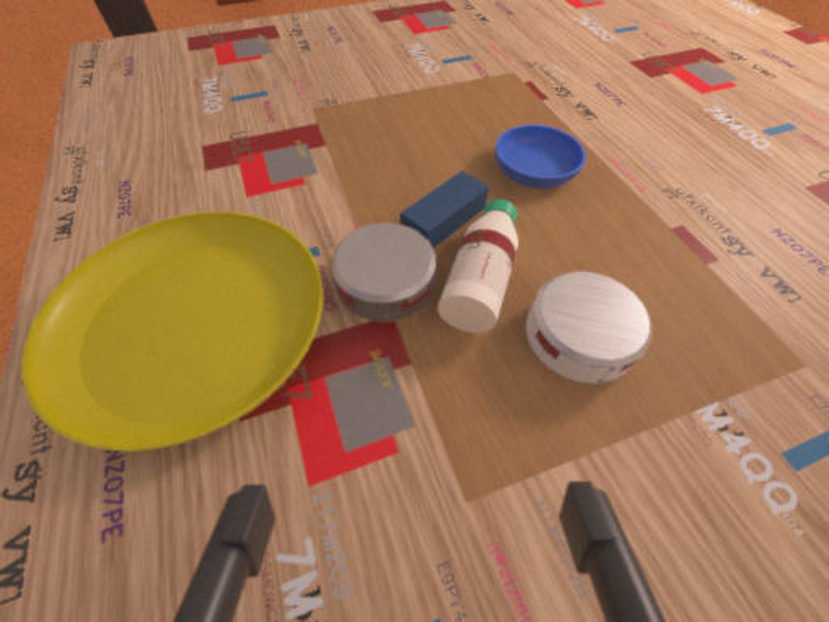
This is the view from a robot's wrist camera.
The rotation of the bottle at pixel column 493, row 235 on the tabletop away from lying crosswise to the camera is 71°.
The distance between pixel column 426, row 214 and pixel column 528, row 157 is 16.6 cm.
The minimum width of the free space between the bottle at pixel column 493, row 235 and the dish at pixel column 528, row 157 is 6.3 cm.
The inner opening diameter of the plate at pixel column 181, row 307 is 20.9 cm.
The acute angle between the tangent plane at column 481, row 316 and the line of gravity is 0°.
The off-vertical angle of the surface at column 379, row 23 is 90°.
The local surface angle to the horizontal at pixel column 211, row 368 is 0°.
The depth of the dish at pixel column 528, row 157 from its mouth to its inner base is 1.7 cm.
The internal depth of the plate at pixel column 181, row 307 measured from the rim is 2.1 cm.
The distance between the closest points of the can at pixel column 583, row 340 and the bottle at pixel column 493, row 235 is 2.3 cm.
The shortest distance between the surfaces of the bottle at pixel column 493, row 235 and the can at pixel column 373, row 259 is 1.2 cm.
